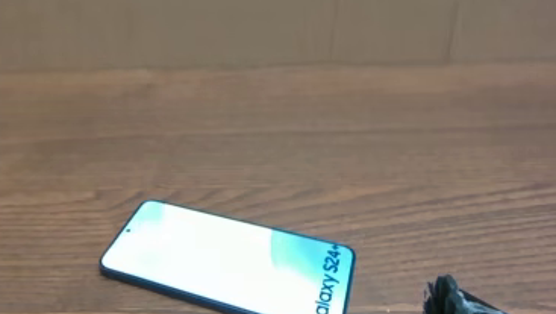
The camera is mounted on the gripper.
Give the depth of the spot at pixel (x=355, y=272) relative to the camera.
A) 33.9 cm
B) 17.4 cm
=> A)
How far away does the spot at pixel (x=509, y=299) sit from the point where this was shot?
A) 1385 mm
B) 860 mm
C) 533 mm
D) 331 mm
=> D)
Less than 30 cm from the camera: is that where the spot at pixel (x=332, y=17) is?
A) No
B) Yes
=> A)
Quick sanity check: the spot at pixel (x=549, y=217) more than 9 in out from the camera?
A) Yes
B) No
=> A)
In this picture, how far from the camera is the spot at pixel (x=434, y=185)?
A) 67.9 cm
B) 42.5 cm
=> B)
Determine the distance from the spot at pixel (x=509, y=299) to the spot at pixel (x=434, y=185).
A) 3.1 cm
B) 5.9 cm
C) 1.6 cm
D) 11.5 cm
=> D)
